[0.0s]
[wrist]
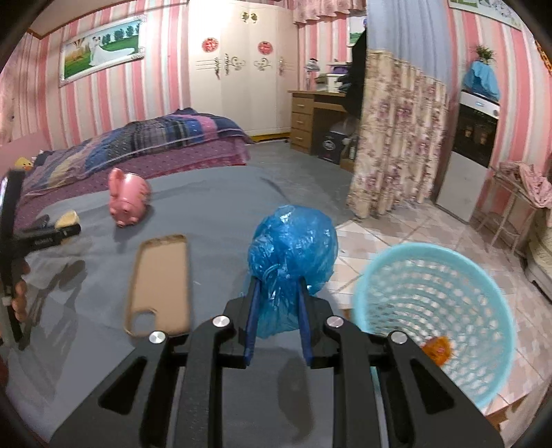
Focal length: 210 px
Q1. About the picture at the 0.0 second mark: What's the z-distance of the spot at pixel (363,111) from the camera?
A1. Roughly 87.4 cm.

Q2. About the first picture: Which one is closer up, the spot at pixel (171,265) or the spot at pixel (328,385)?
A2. The spot at pixel (328,385).

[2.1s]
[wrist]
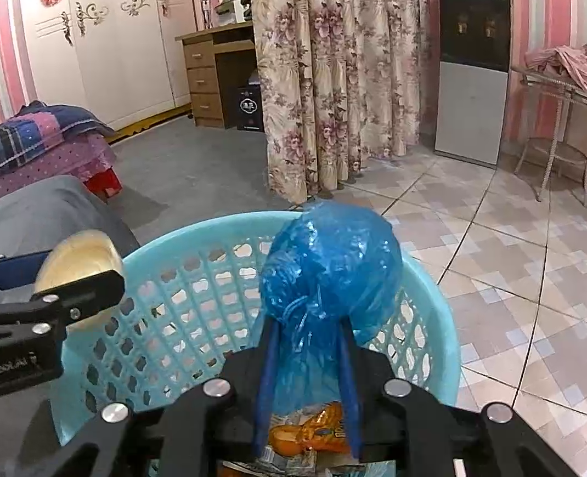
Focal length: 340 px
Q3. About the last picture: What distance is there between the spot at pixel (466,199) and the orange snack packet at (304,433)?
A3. Roughly 122.9 cm.

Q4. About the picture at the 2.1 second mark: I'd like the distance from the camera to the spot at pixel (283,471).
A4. Roughly 28.3 cm.

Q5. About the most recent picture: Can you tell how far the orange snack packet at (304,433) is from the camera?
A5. Roughly 30.3 cm.

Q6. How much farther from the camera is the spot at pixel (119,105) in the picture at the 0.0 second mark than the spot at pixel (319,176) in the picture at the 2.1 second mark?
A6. 69.9 cm.

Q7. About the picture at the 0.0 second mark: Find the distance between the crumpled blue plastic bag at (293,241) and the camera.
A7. Roughly 11.1 cm.

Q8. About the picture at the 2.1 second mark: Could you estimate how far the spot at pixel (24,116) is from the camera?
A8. Roughly 119.7 cm.

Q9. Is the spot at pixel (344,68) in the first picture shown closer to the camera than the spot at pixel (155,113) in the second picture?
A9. Yes.

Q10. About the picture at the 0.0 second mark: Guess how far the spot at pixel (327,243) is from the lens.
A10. Roughly 12.0 cm.

